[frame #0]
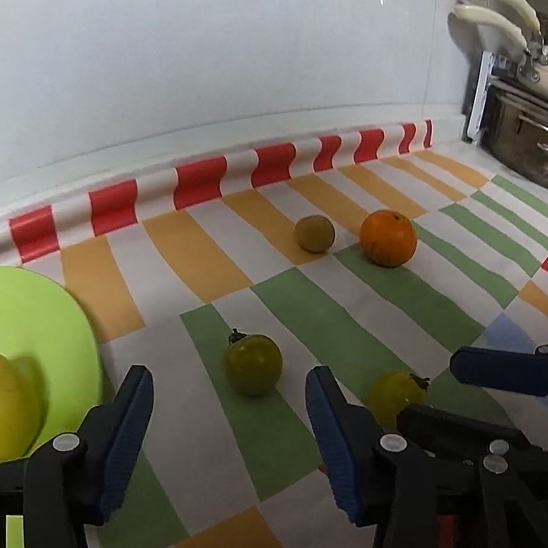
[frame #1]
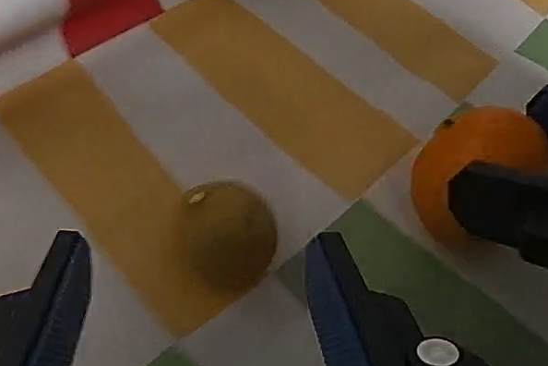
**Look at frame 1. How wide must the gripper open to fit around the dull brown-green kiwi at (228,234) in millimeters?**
Something like 25mm.

